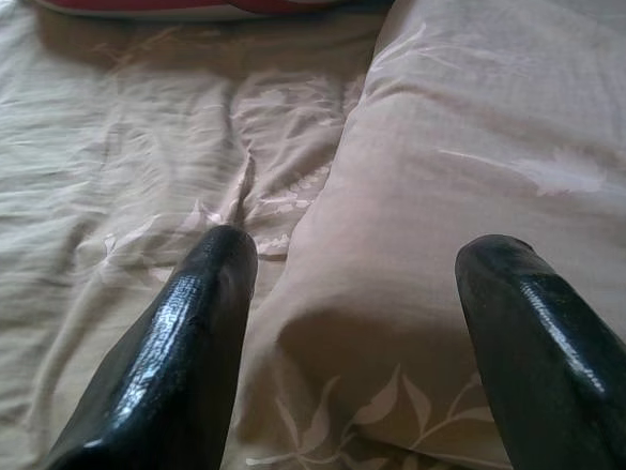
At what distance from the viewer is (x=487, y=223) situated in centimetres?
24.1

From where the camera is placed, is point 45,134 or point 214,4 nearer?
point 45,134

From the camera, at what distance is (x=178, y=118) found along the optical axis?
0.497 metres

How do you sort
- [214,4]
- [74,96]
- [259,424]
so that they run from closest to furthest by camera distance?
[259,424] < [74,96] < [214,4]

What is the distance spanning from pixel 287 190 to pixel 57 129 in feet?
0.905

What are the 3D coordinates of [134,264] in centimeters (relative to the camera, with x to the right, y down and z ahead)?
(-14.5, 2.4, 35.3)

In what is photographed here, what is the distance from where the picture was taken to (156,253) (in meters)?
0.362

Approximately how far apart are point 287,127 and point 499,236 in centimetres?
41.4

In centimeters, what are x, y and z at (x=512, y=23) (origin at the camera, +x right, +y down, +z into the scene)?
(19.7, -21.0, 41.5)

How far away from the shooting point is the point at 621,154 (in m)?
0.267

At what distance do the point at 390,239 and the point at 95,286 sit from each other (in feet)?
0.784

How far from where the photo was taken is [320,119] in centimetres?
49.8

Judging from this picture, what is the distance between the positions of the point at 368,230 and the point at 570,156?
0.481ft

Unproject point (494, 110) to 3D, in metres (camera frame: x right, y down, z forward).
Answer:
(0.135, -0.092, 0.314)

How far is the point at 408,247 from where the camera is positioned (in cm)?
23.2

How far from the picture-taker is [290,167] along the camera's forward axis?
439 millimetres

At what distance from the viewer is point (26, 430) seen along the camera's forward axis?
0.912ft

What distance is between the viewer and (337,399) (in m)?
0.239

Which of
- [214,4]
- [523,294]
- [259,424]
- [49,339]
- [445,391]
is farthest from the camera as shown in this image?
[214,4]

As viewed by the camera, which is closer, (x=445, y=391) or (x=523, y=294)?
(x=523, y=294)

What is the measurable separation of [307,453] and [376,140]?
0.208 meters

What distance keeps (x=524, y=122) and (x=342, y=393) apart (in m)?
0.223

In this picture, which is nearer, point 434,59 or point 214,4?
point 434,59
